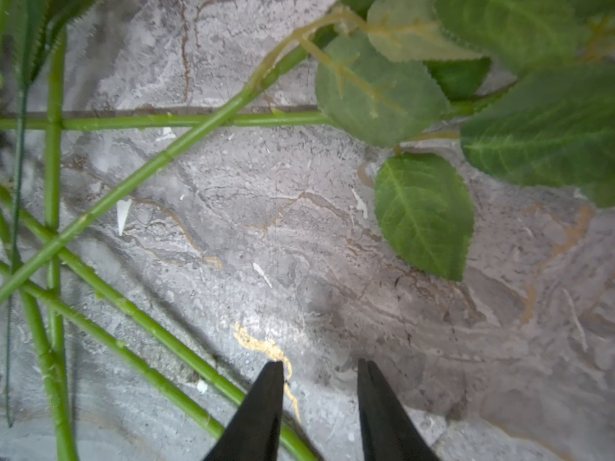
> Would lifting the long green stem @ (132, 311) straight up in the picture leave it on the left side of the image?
yes
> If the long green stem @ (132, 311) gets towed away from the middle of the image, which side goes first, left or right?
left
